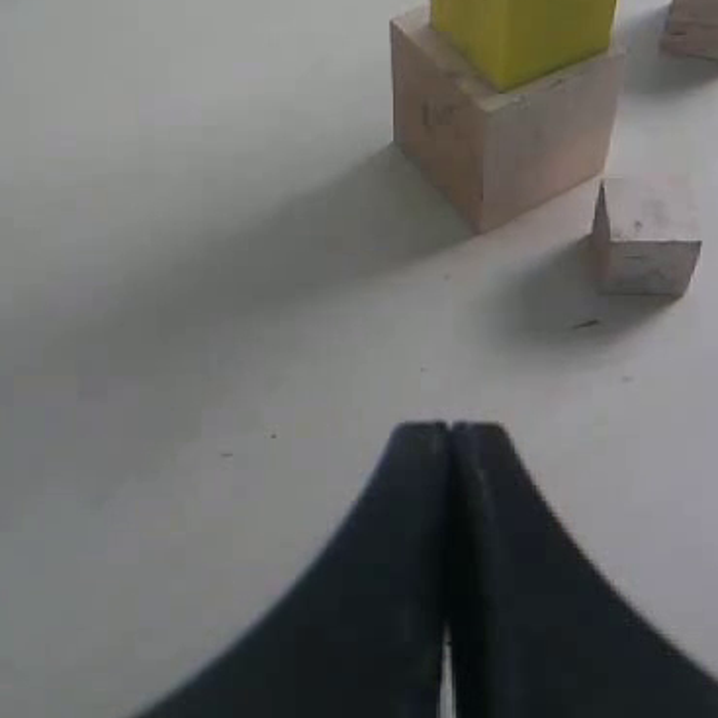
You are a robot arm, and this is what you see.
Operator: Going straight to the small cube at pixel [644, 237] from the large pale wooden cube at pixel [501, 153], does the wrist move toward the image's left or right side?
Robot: Right.
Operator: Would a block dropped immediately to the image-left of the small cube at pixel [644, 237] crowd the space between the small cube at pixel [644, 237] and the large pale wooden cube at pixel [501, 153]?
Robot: Yes.
